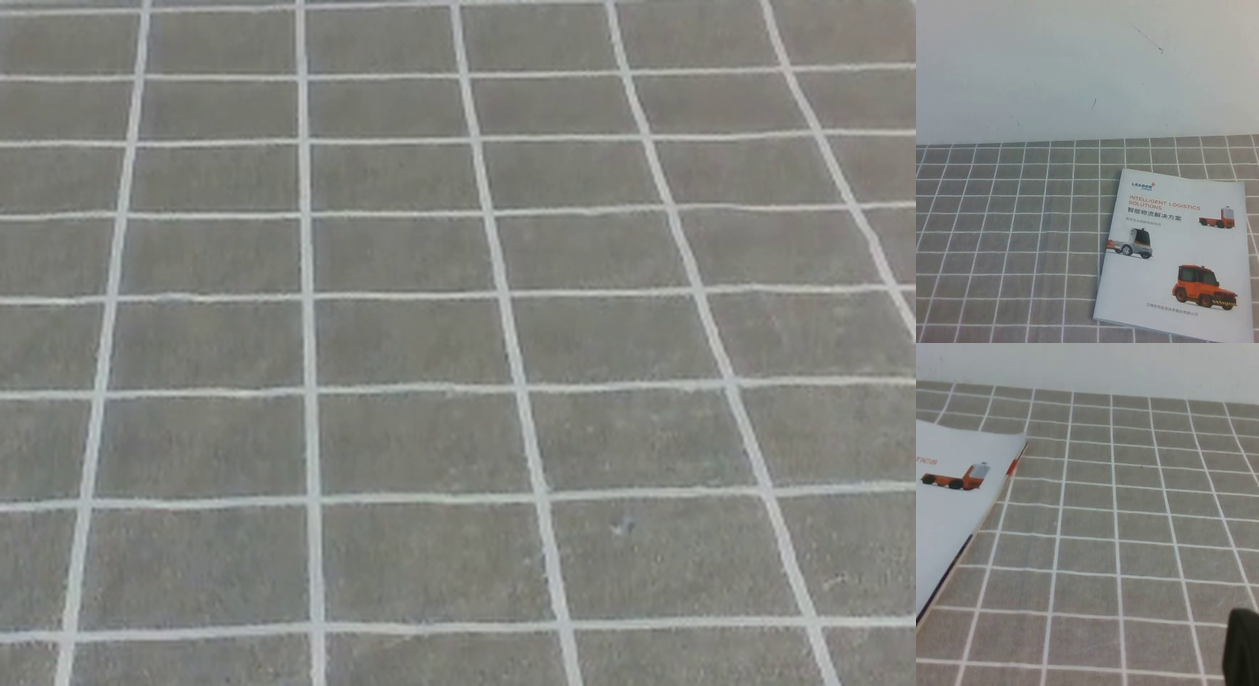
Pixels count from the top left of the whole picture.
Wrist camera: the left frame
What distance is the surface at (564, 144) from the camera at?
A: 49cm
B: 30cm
A
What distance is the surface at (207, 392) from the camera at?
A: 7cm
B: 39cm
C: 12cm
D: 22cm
B
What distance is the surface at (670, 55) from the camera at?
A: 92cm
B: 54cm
B
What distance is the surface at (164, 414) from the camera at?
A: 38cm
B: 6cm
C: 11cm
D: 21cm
A
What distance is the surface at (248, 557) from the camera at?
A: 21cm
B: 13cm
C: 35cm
C
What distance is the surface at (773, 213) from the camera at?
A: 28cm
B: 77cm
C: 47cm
C
